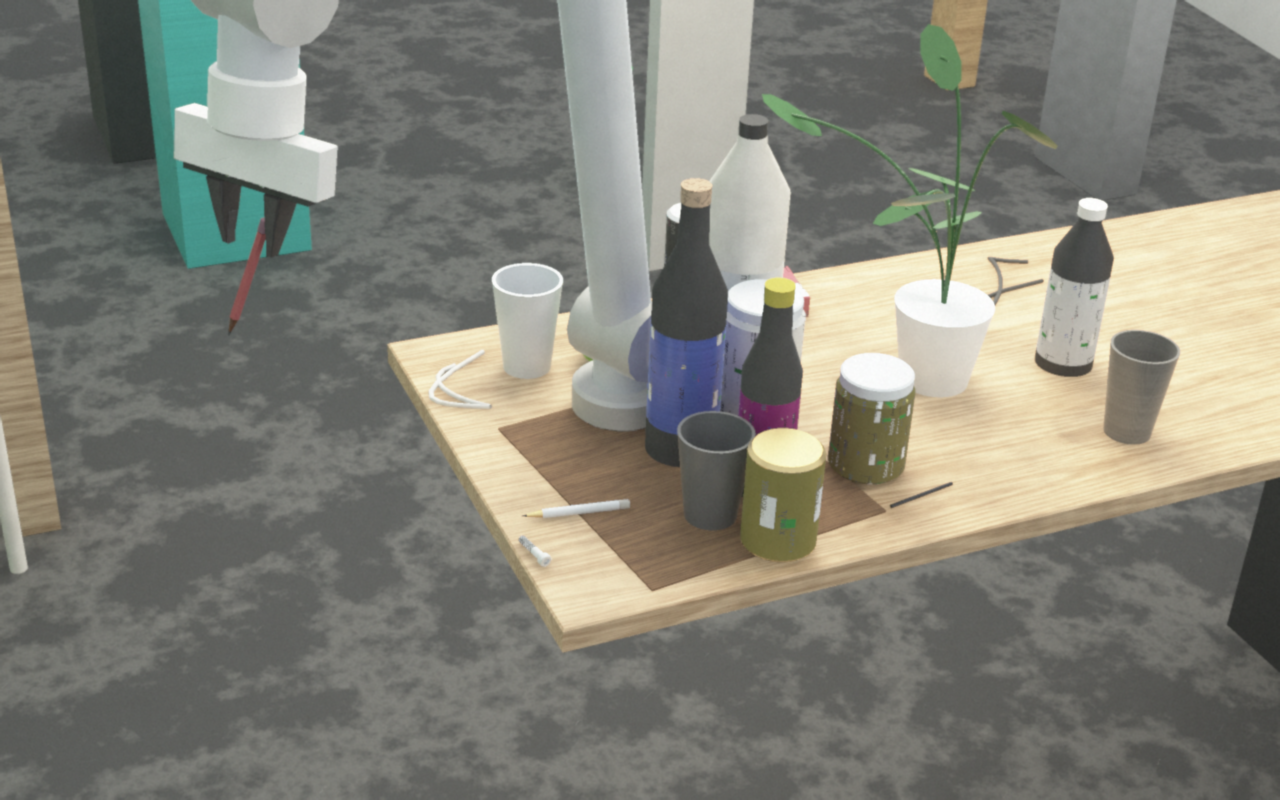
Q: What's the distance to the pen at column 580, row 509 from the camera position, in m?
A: approximately 1.74 m
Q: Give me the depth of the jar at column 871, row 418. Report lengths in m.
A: approximately 1.76 m
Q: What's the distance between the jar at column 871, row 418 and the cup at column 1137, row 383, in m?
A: approximately 0.31 m
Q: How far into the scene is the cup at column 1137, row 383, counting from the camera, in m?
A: approximately 1.85 m
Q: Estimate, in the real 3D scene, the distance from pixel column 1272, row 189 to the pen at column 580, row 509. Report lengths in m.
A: approximately 3.30 m
